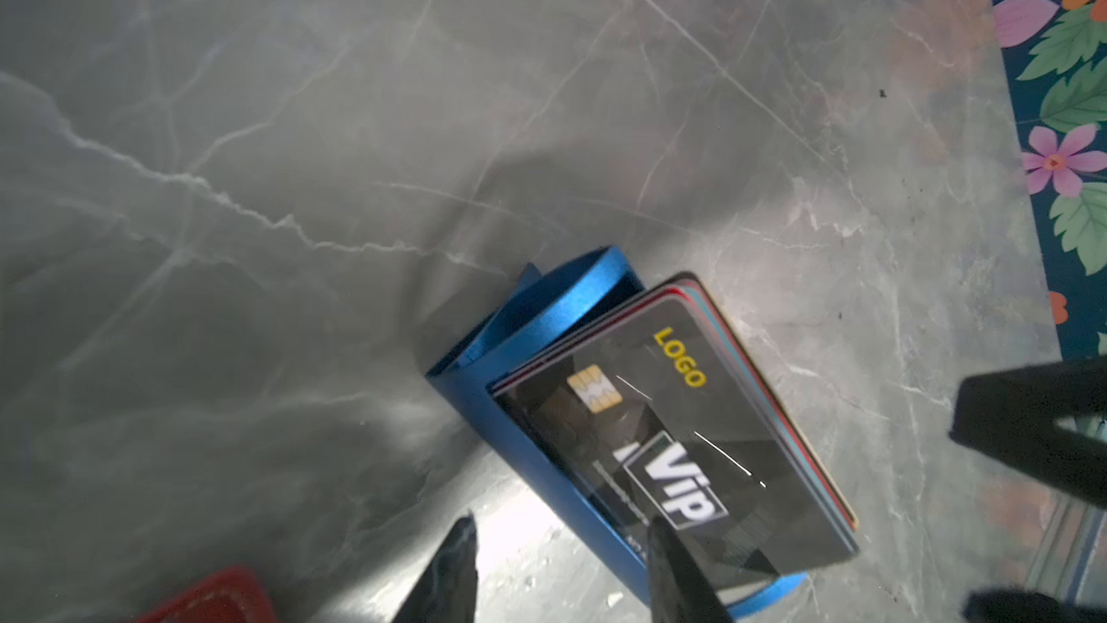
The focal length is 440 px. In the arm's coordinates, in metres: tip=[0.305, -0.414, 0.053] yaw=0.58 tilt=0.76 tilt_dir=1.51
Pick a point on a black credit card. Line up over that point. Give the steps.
Black credit card: pixel (635, 406)
Spot straight below the gripper: (513, 489)
Error right in the image ≈ 0.012 m
Error up in the image ≈ 0.026 m
Image right, in the arm's axes = (cos(yaw), sin(yaw)) = (cos(0.58), sin(0.58)) = (0.836, 0.548)
Image up, in the arm's axes = (-sin(yaw), cos(yaw)) = (-0.548, 0.836)
Move = error right · image right + error up · image up = 0.012 · (0.836, 0.548) + 0.026 · (-0.548, 0.836) = (-0.004, 0.028) m
Target = tip + move = (0.305, -0.414) + (-0.004, 0.028) = (0.301, -0.386) m
Length of the move = √((-0.004)² + 0.028²) = 0.028 m
Lined up before moving (within 0.02 m)? 0.028 ≥ 0.02, so no
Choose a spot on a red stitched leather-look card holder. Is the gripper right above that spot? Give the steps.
Red stitched leather-look card holder: pixel (226, 616)
Spot straight below the gripper: (513, 489)
Error right in the image ≈ -0.065 m
Error up in the image ≈ -0.015 m
Image right, in the arm's axes = (cos(yaw), sin(yaw)) = (cos(0.58), sin(0.58)) = (0.836, 0.548)
Image up, in the arm's axes = (-sin(yaw), cos(yaw)) = (-0.548, 0.836)
Move = error right · image right + error up · image up = -0.065 · (0.836, 0.548) + (-0.015) · (-0.548, 0.836) = (-0.046, -0.048) m
Target = tip + move = (0.305, -0.414) + (-0.046, -0.048) = (0.259, -0.462) m
Length of the move = √((-0.046)² + (-0.048)²) = 0.066 m
Lined up (within 0.02 m)? 0.066 ≥ 0.02, so no
